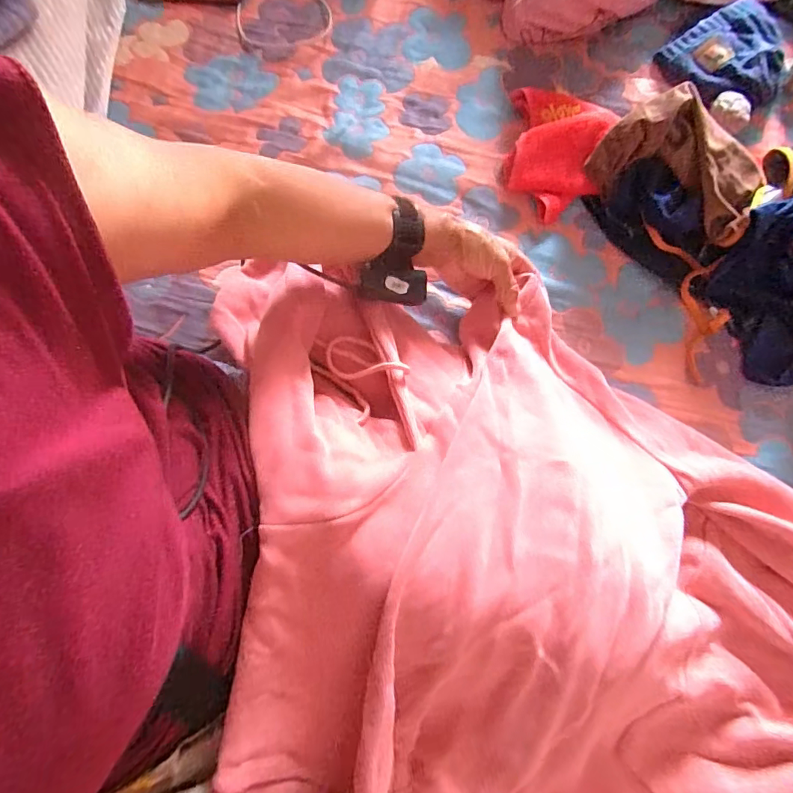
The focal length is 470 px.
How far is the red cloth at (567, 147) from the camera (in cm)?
58.9
